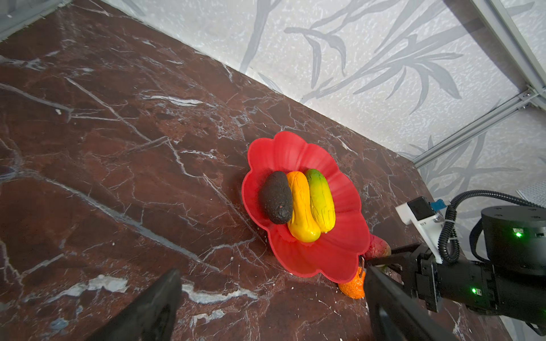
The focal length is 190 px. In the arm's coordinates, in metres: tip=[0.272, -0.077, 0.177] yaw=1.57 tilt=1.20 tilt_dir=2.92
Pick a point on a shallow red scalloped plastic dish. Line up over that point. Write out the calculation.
Shallow red scalloped plastic dish: pixel (328, 256)
Spot straight below the gripper: (194, 312)
Error right in the image ≈ 0.189 m
Error up in the image ≈ 0.073 m
Image right, in the arm's axes = (cos(yaw), sin(yaw)) = (cos(1.57), sin(1.57)) = (0.001, 1.000)
Image up, in the arm's axes = (-sin(yaw), cos(yaw)) = (-1.000, 0.001)
Move = error right · image right + error up · image up = 0.189 · (0.001, 1.000) + 0.073 · (-1.000, 0.001) = (-0.073, 0.189) m
New position = tip + move = (0.272, -0.077) + (-0.073, 0.189) = (0.199, 0.112) m
Length of the move = √((-0.073)² + 0.189²) = 0.203 m
Already lined up (within 0.02 m)? 0.203 ≥ 0.02, so no
